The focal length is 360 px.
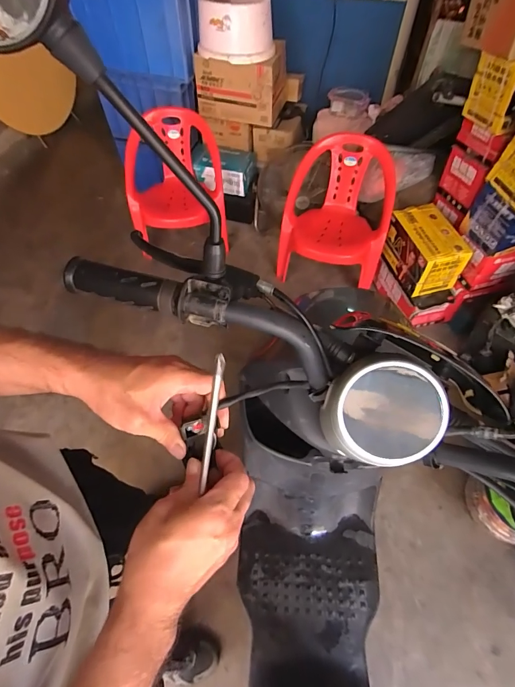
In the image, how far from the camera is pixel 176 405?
389 millimetres

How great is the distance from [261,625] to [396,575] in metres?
0.559

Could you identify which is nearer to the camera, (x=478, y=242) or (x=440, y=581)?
(x=440, y=581)

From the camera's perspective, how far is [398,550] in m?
1.232

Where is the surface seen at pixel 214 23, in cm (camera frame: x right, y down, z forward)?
(-17.6, -131.9, 147.9)

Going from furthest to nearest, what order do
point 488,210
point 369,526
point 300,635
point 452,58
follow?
point 452,58, point 488,210, point 369,526, point 300,635

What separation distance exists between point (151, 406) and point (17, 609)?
0.554 ft

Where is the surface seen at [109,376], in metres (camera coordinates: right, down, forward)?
(-0.134, 0.030, 0.326)

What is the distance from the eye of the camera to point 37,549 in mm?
289

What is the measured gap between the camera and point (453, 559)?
1220mm

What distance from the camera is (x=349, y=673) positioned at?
807mm

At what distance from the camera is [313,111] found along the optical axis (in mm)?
2043

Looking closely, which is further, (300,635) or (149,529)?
(300,635)

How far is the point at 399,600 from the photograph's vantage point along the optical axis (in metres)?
1.138

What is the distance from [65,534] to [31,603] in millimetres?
70

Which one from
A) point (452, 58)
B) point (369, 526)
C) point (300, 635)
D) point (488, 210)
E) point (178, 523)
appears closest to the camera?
point (178, 523)

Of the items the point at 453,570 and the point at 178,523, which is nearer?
the point at 178,523

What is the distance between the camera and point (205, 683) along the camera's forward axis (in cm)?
102.5

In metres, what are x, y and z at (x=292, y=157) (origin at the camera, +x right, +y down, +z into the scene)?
(0.179, -0.947, 1.825)

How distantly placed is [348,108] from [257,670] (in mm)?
2374

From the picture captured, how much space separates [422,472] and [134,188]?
83.72 inches

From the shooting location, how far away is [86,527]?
14.37 inches

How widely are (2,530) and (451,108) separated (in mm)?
1825
